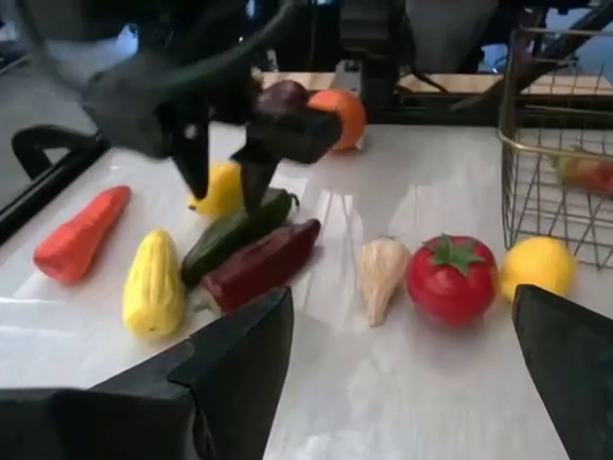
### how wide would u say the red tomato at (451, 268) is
0.063 m

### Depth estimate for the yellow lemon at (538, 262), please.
0.313 m

